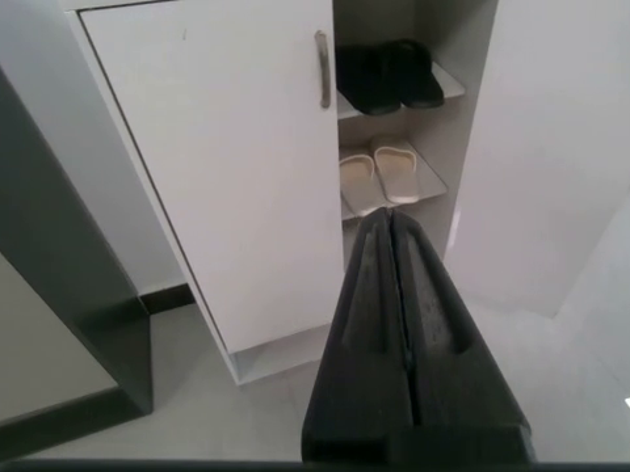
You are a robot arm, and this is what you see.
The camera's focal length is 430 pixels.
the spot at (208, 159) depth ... 54.3 centimeters
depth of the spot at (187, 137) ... 51.5 centimeters
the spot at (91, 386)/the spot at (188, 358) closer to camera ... the spot at (91, 386)
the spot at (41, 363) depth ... 70.9 centimeters
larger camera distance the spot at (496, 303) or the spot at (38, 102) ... the spot at (496, 303)
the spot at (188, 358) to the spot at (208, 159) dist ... 61.0 centimeters
